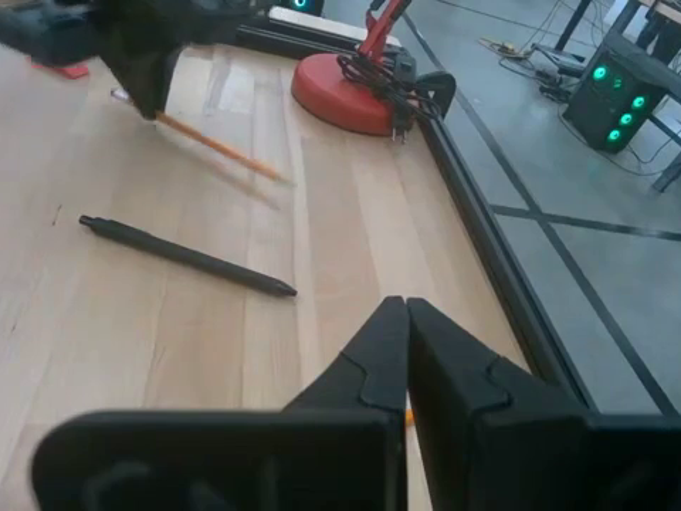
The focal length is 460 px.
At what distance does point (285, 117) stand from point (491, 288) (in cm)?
26.8

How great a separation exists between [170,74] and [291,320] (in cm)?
23.2

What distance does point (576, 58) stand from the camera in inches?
155.74

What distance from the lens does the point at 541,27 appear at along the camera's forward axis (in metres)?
4.339

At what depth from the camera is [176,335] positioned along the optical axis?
0.861 feet

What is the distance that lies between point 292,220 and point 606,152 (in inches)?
131.86

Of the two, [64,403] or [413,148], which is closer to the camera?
[64,403]

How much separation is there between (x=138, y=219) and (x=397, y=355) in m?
0.288

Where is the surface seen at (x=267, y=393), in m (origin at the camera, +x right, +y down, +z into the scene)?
(-0.039, 0.075, 0.251)

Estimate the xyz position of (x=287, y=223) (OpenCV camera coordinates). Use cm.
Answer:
(-4.0, -2.5, 35.5)

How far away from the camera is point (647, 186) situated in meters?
2.817

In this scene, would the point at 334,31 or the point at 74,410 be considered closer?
the point at 74,410

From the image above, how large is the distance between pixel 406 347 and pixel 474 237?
0.337 metres

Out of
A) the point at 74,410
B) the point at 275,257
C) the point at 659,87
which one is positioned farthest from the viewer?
the point at 659,87

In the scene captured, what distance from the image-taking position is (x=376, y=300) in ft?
1.055

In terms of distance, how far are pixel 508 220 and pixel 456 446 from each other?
2167 millimetres

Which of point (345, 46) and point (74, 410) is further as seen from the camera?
point (345, 46)

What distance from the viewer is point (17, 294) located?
256 millimetres

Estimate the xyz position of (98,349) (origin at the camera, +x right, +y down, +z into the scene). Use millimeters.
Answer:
(-126, 49, 245)

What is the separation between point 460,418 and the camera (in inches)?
2.53

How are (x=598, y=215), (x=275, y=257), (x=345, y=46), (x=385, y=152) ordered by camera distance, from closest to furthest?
(x=275, y=257)
(x=385, y=152)
(x=345, y=46)
(x=598, y=215)

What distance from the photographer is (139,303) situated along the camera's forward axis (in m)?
0.271

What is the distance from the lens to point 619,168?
2.909m
